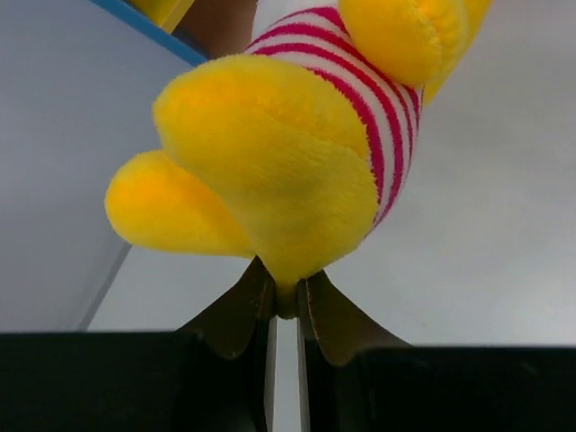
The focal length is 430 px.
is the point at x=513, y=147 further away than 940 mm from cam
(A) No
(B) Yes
A
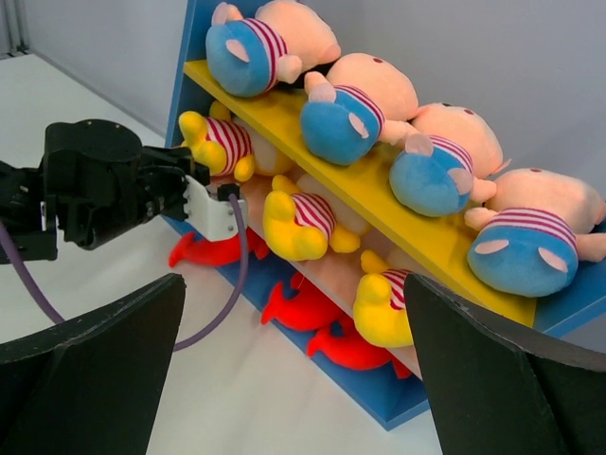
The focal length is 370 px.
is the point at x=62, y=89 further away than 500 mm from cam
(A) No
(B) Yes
B
